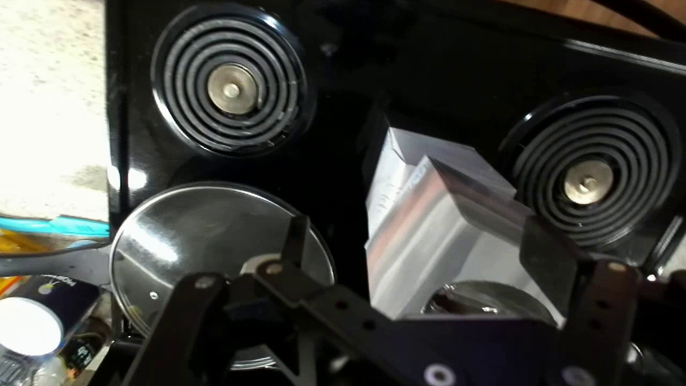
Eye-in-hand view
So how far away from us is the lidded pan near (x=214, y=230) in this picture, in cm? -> 51.6
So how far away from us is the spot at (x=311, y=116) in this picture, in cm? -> 47.3
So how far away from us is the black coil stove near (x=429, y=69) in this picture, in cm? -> 45.3
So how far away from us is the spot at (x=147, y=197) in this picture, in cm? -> 51.5
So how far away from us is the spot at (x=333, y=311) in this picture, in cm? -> 9.0
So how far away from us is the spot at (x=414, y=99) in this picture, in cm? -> 46.7
